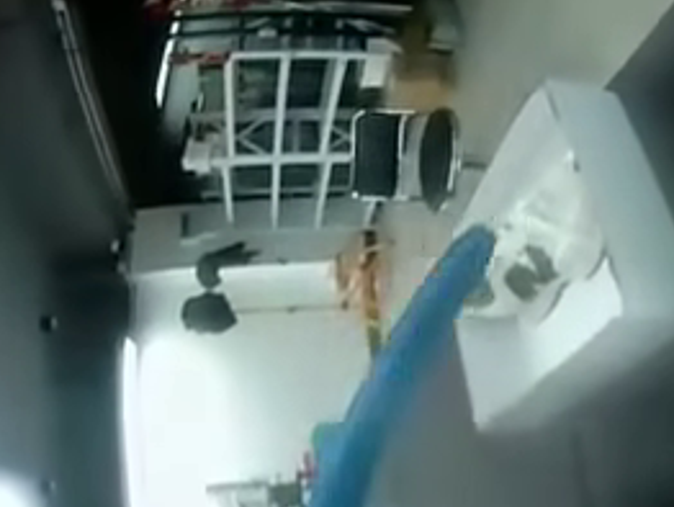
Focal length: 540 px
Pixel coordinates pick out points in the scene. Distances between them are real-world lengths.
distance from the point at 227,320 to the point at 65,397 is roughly 175 cm
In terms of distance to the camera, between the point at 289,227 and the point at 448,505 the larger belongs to the point at 289,227.
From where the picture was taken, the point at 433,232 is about 359 cm away.
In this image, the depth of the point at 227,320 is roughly 486 cm.
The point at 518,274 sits 64 cm from the camera.
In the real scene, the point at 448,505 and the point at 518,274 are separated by 74 cm, point to point.
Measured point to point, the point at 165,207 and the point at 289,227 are 139 cm apart.
